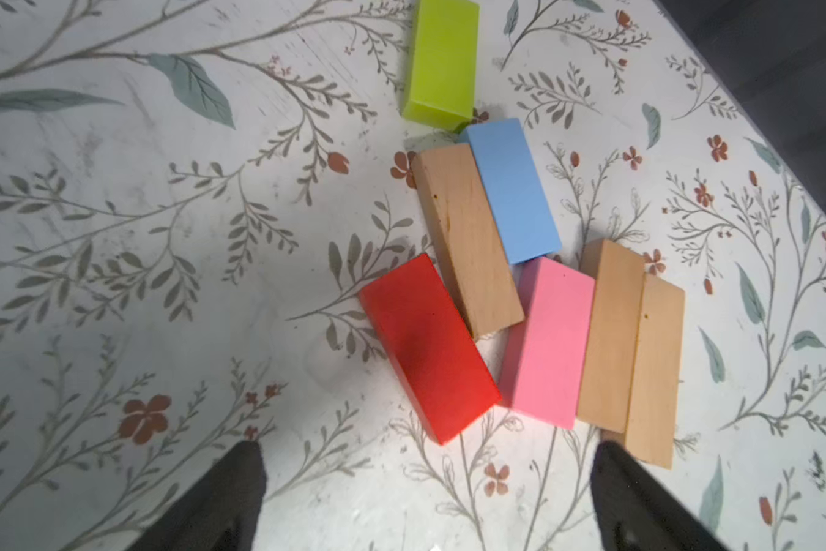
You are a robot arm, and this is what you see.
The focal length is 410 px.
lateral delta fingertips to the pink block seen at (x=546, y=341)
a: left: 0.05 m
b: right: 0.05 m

b: right: 0.05 m

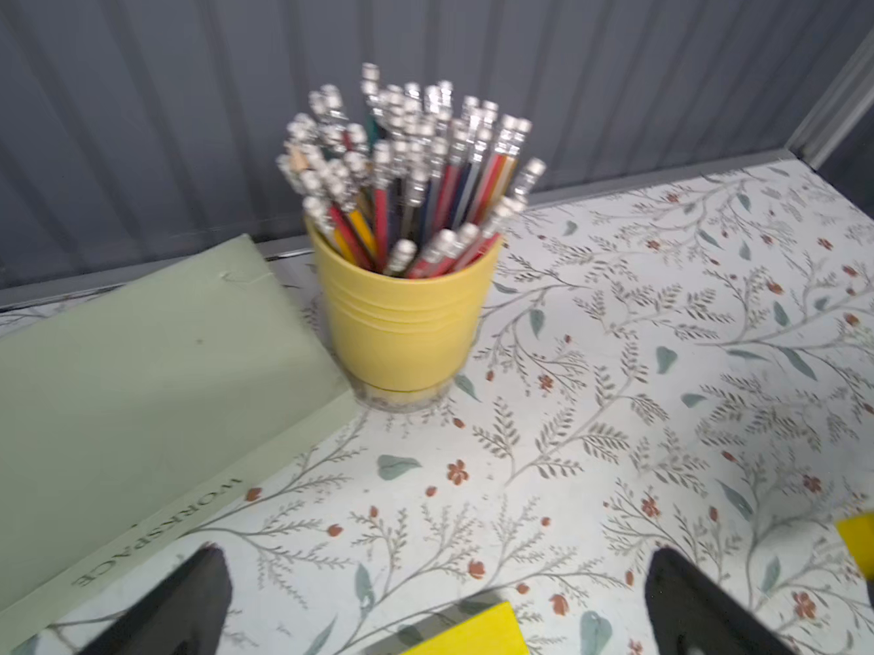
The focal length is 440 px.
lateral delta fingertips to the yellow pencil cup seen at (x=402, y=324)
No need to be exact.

Left: 0.02 m.

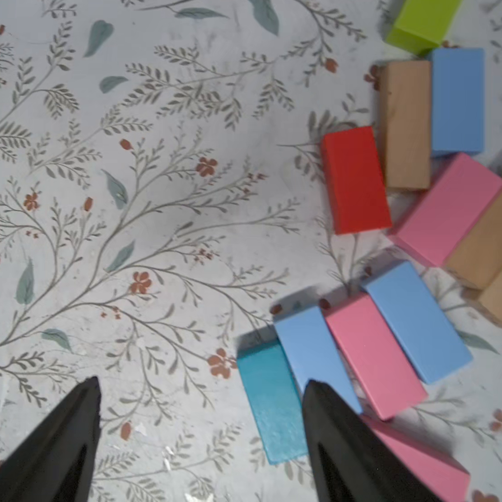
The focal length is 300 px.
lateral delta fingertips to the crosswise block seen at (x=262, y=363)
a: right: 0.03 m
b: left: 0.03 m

a: right: 0.03 m

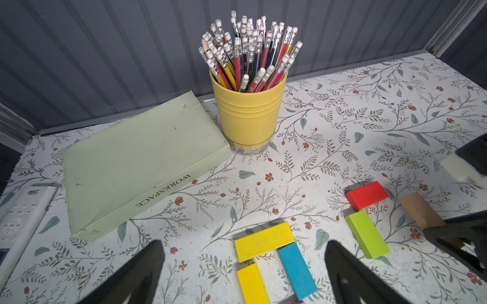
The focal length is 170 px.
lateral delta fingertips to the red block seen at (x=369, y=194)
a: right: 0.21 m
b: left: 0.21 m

a: right: 0.21 m

